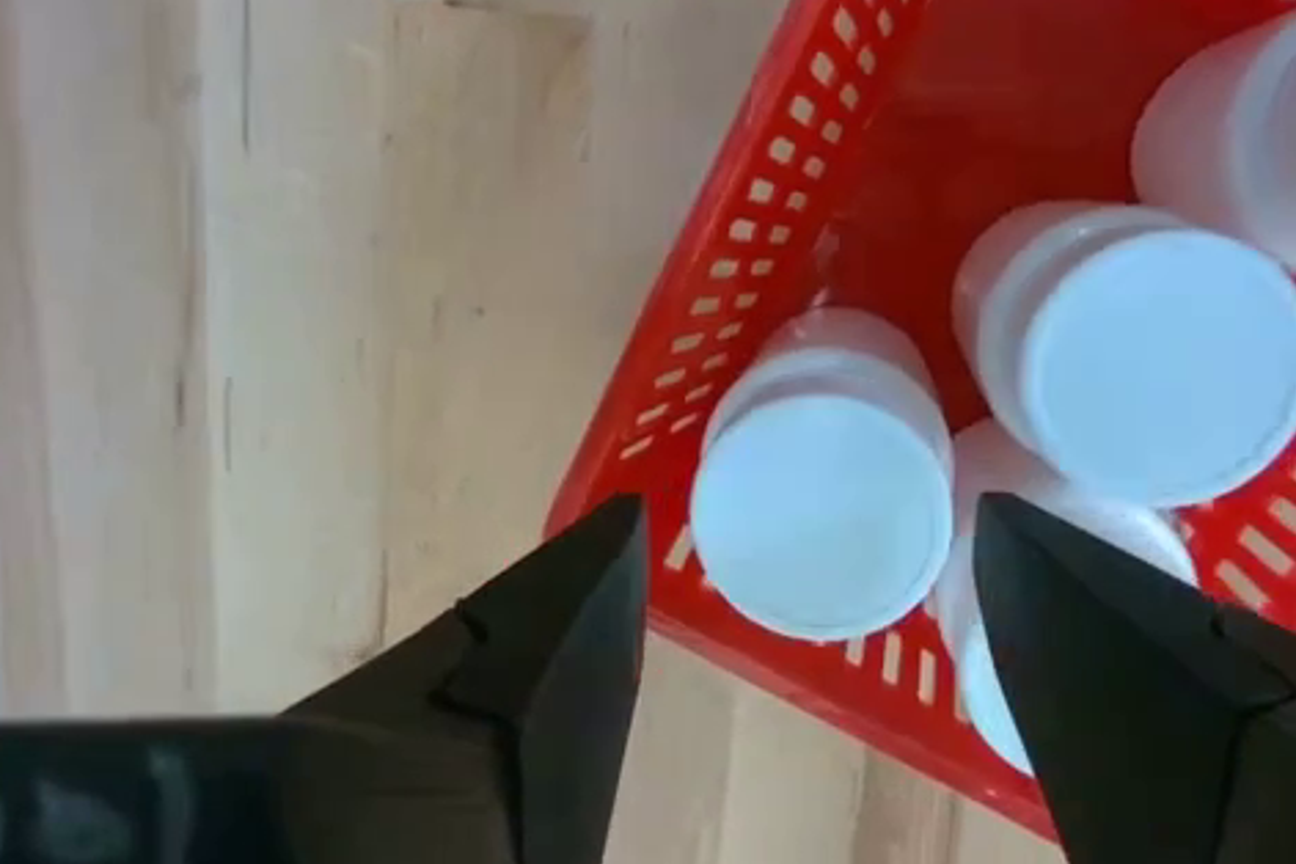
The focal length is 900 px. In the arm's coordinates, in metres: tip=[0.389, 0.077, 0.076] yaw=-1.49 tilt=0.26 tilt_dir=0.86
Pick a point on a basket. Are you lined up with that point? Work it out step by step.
Basket: pixel (991, 20)
Going straight down, the gripper lands at: (844, 507)
Offset right in the image ~ 0.021 m
Offset up in the image ~ 0.076 m
Image right, in the arm's axes = (cos(yaw), sin(yaw)) = (cos(-1.49), sin(-1.49)) = (0.081, -0.997)
Image up, in the arm's axes = (-sin(yaw), cos(yaw)) = (0.997, 0.081)
Move = offset right * image right + offset up * image up = 0.021 * (0.081, -0.997) + 0.076 * (0.997, 0.081) = (0.077, -0.015) m
New position = tip + move = (0.389, 0.077) + (0.077, -0.015) = (0.466, 0.062) m
Distance to move = sqrt(0.077**2 + (-0.015)**2) = 0.078 m
Lined up (within 0.02 m)? 0.078 >= 0.02, so no
